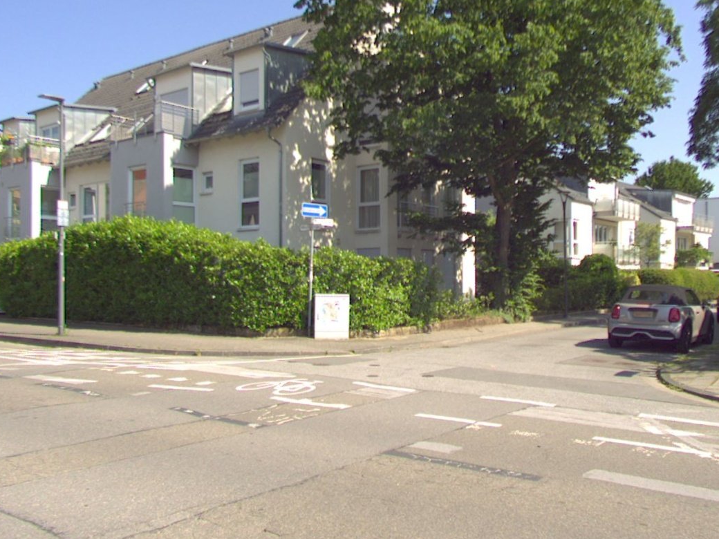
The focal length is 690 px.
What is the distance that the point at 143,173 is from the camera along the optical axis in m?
27.0

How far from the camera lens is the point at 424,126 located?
16.4 meters

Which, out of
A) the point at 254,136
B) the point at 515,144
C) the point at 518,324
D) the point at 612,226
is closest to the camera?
the point at 515,144

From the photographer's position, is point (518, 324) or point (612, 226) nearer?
point (518, 324)

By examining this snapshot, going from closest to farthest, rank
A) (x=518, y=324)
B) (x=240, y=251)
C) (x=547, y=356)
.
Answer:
(x=547, y=356), (x=240, y=251), (x=518, y=324)

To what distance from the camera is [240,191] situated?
24177mm

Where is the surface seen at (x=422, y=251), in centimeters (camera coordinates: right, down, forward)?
(240, -64, 2610)

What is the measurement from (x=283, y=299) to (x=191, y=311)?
104 inches

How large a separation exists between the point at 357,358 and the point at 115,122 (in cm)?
2297

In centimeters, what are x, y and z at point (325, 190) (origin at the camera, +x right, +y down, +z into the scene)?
(-115, -270, 2424)

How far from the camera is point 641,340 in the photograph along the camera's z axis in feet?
48.4

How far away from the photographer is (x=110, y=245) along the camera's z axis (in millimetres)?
19249

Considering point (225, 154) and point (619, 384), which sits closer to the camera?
point (619, 384)

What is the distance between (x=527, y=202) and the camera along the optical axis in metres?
22.5

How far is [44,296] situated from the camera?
21.8m

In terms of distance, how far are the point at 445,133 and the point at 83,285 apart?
442 inches

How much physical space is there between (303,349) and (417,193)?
1233 cm

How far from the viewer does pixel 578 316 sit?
2662 cm

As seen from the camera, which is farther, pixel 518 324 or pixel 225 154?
pixel 225 154

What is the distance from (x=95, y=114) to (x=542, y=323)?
2288 centimetres

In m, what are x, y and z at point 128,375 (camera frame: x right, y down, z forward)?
(-3.59, 1.60, 11.01)

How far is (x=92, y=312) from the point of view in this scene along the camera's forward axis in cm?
2025

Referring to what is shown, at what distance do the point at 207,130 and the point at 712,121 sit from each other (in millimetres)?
19123
